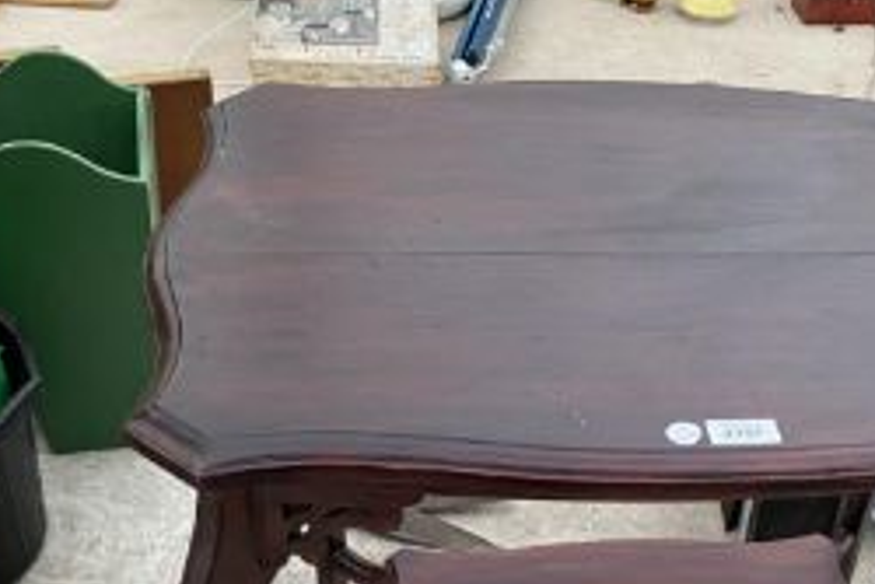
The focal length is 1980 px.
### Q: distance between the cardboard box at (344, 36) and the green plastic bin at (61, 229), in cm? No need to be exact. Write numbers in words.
ninety-four centimetres

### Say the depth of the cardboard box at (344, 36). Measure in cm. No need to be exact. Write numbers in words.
two hundred ninety-four centimetres

